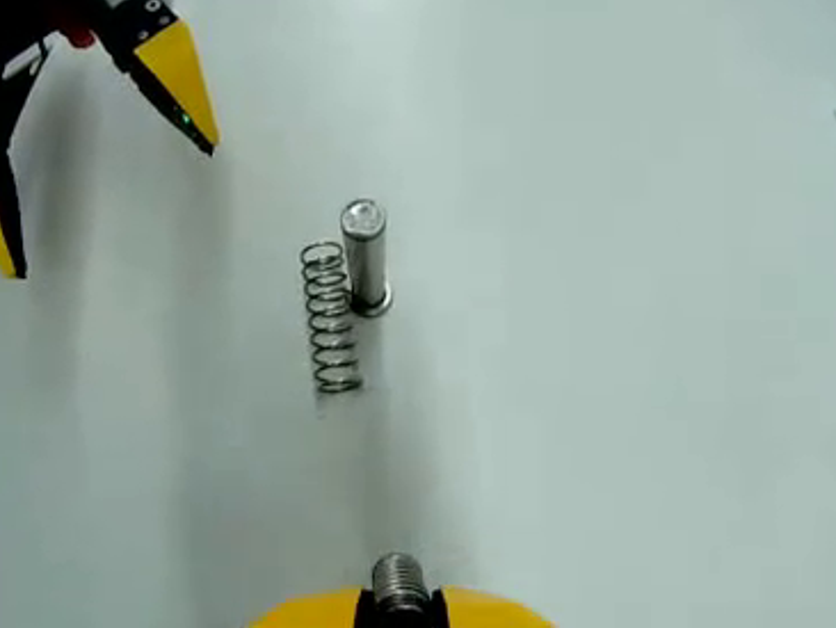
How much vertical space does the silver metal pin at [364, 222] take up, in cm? ~5.8 centimetres
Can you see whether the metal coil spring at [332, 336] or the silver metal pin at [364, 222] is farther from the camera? The metal coil spring
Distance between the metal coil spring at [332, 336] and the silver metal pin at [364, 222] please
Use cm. ~6.0 centimetres
